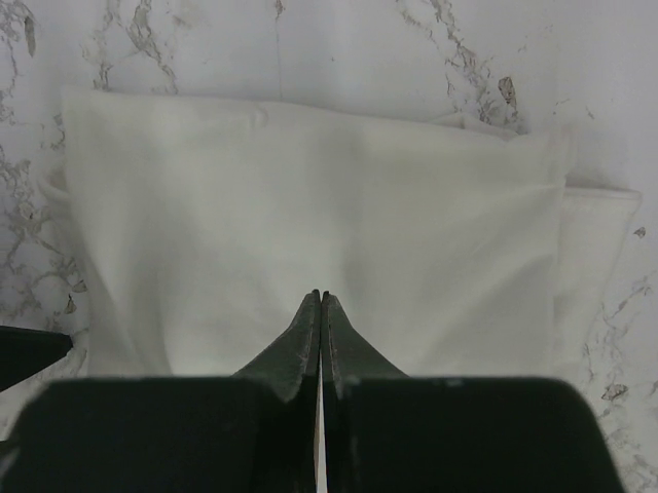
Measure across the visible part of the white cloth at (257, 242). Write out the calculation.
True span ≈ 22.0 cm
Endpoints: (78, 231), (554, 261)
Span in pixels = sqrt((554 - 78)^2 + (261 - 231)^2) = 477 px
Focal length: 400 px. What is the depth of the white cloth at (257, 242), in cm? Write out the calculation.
Depth = focal length * true span / span in pixels = 400 * 22.0 / 477 = 18.4 cm
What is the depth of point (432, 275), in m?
0.189
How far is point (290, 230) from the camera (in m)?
0.190
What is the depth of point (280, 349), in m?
0.093
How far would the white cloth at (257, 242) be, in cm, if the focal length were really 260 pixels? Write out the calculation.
Depth = focal length * true span / span in pixels = 260 * 22.0 / 477 = 12.0 cm
